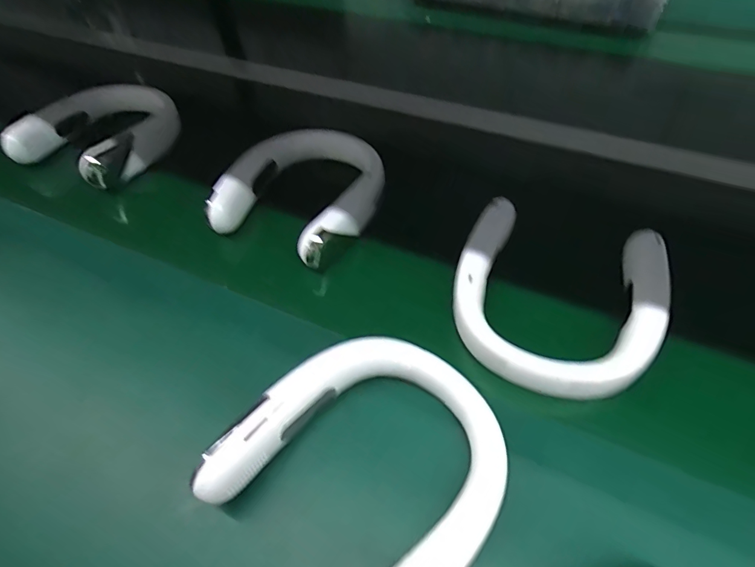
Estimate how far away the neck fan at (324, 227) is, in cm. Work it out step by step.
Edge pixels: (230, 166), (371, 218)
Actual size ~ 18.9 cm
Size in pixels = sqrt((371 - 230)**2 + (218 - 166)**2) = 150 px
Focal length ~ 450 px
Distance = focal length * actual size / size in pixels = 450 * 18.9 / 150 = 56.7 cm
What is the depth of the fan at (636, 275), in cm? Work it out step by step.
Edge pixels: (452, 297), (671, 297)
Actual size ~ 21.2 cm
Size in pixels = 671 - 452 = 219 px
Distance = focal length * actual size / size in pixels = 450 * 21.2 / 219 = 43.6 cm
